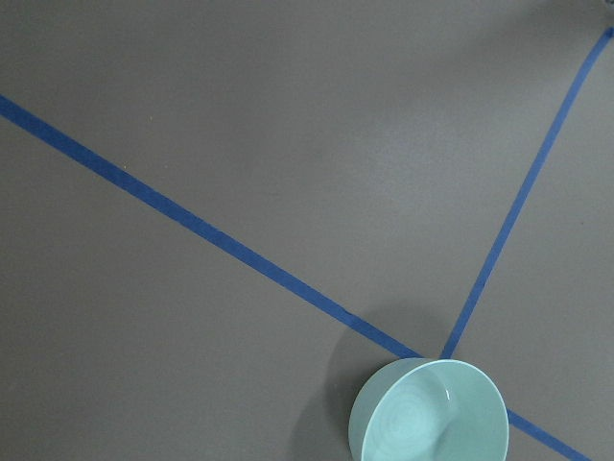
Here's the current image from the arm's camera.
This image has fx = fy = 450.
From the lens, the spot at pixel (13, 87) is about 25.4 centimetres away.
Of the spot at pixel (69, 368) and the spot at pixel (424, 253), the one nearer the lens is the spot at pixel (69, 368).
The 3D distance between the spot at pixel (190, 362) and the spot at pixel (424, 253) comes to 19.0 centimetres.
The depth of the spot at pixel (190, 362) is 29.0 centimetres.
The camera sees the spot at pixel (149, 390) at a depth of 28.2 centimetres.
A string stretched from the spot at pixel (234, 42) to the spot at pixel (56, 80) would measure 11.1 centimetres.
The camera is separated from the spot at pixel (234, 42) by 29.5 centimetres.
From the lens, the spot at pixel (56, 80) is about 26.1 centimetres away.
